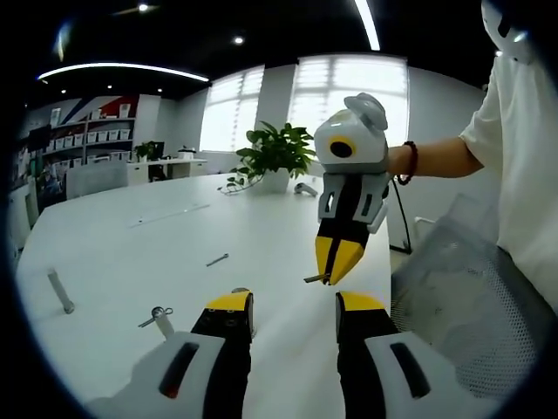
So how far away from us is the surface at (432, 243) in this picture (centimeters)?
25.4 cm.
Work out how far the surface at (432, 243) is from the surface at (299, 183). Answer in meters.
It's about 0.808 m.
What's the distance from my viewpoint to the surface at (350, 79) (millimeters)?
Approximately 2072 mm.
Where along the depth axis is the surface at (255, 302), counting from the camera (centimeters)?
It's roughly 22.8 cm from the lens.
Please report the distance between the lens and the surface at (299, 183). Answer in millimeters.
Somewhere near 1005 mm.
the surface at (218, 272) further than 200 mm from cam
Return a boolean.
true
